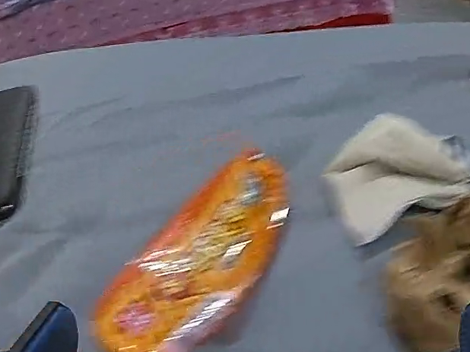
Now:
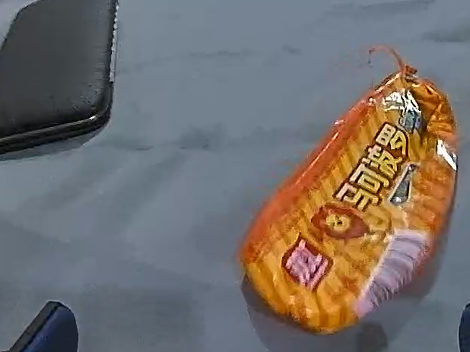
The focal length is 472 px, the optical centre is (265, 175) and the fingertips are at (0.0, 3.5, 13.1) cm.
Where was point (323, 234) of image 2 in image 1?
[156, 296]
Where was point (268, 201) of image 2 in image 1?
[119, 273]
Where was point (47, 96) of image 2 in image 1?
out of view
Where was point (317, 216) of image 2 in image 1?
[155, 282]
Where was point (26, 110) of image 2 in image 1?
out of view
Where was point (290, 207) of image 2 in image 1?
[135, 277]
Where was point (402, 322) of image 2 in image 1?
out of view
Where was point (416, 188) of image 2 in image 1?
[245, 255]
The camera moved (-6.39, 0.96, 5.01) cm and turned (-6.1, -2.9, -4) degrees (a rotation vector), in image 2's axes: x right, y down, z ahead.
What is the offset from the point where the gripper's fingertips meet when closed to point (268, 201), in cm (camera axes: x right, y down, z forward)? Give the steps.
In image 1: (119, 273)
Lens distortion: small
Without the rotation = (119, 273) rotated by (6.1, 2.9, 4) degrees = (142, 211)
Shift in x = 142 − 268 = -126 px
Pixels from centre = 142 − 265 = -123 px
Depth = (focal length × move right − pixels from centre × move ahead) / shift = (472 × (-6.39) − (-123) × 5.01) / (-126) = (-3016.08 − (-616.23)) / (-126) = -2399.85 / (-126) = 19.0 cm
Right of the camera = (x − centre x) × depth / focal length = (268 − 265) × 19.0 / 472 = 0.1 cm
Down from the camera = (y − centre y) × depth / focal length = (201 − 175) × 19.0 / 472 = 1.0 cm
Offset = (right, down, depth) − fingertips = (0.1, 1.0, 19.0) − (0.0, 3.5, 13.1) = (0.1, -2.5, 5.9) cm
Would closing now pinch that exact spot? no
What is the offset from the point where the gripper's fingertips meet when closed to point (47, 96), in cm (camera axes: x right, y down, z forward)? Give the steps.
In image 1: out of view, so can't triangulate
Estimated depth ≈ 22.5 cm
Right of the camera ≈ -11.4 cm
Down from the camera ≈ -4.1 cm
Offset = (right, down, depth) − fingertips = (-11.4, -4.1, 22.5) − (0.0, 3.5, 13.1) = (-11.4, -7.6, 9.4) cm
Would closing now pinch that exact spot? no
